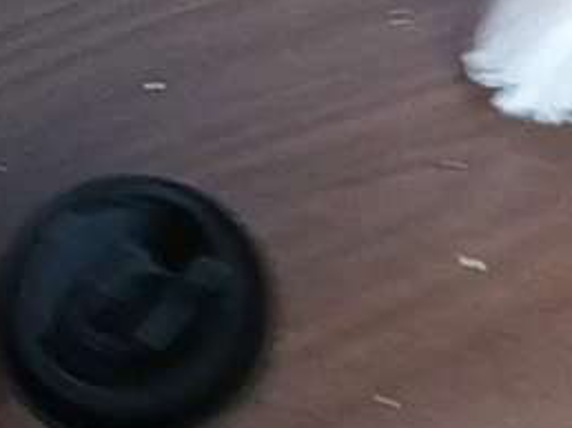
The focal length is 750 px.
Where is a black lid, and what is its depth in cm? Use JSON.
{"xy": [129, 298], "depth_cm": 21.4}
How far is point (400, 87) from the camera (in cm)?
37.1
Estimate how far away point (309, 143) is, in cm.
35.5
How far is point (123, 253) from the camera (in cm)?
21.7
